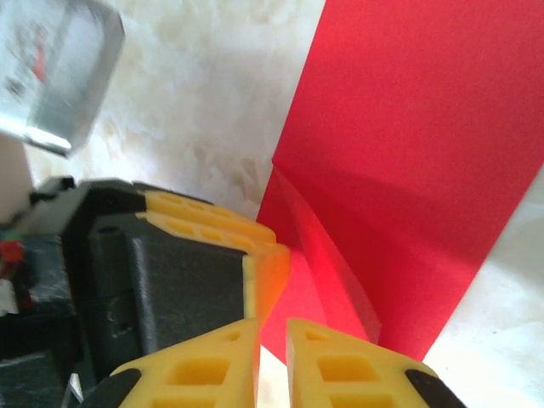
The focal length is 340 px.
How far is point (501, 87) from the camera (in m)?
0.107
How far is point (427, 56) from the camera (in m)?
0.117
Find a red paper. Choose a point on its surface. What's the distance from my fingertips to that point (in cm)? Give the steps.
Where the fingertips would meet: pixel (274, 333), depth ≈ 9.3 cm
Red paper: pixel (409, 156), depth ≈ 12.5 cm
Forward = object depth - fingertip depth = 12.5 - 9.3 = 3.2 cm
Right of the fingertips ≈ 5.1 cm
Down from the fingertips ≈ -5.4 cm
Total distance = √(forward² + right² + down²) = √(3.2² + 5.1² + (-5.4)²) = 8.1 cm
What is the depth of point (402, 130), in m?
0.125
